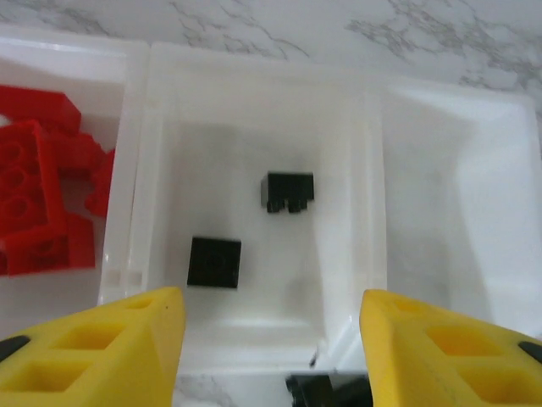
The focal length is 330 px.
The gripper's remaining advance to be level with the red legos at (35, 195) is 3.1 inches.
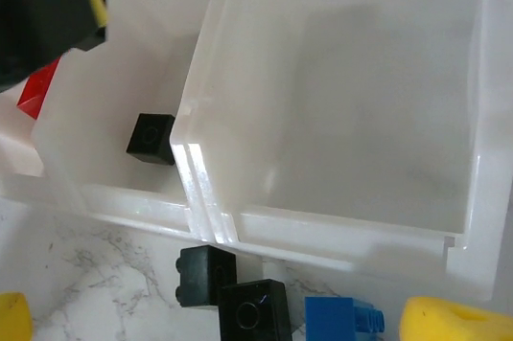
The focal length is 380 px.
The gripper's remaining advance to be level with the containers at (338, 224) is 2.6 inches.
